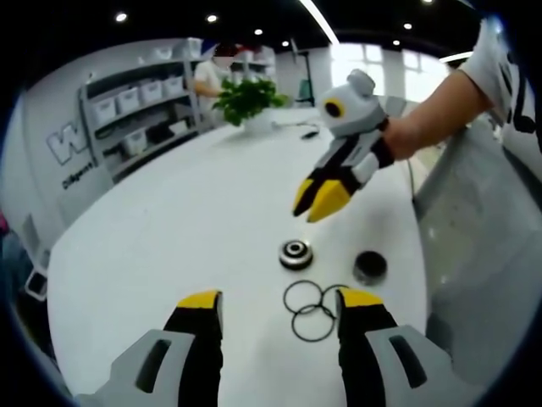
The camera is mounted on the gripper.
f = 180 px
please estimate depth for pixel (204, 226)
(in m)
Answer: 0.304 m
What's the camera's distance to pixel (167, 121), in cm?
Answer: 213.1 cm
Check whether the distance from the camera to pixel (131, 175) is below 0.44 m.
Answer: no
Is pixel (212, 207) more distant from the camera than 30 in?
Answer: no
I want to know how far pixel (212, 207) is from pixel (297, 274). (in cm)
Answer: 22.7 cm
